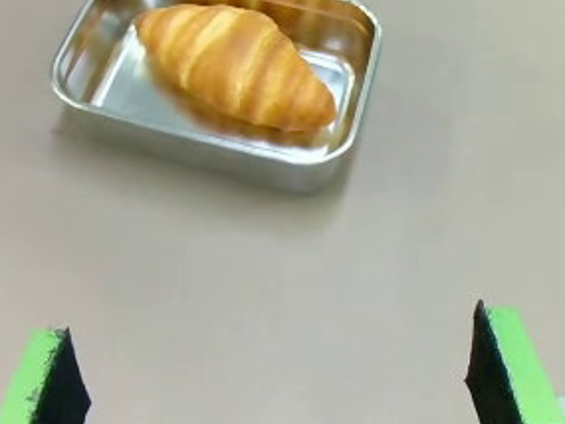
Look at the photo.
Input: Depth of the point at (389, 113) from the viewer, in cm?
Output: about 46.9 cm
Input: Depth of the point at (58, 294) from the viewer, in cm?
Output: about 40.4 cm
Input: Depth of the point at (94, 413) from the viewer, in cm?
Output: about 37.5 cm
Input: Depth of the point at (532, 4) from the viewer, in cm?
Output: about 52.0 cm
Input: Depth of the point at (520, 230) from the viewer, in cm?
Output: about 43.5 cm
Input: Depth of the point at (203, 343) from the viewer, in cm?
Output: about 39.6 cm
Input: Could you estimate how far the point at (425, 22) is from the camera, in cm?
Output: about 50.5 cm
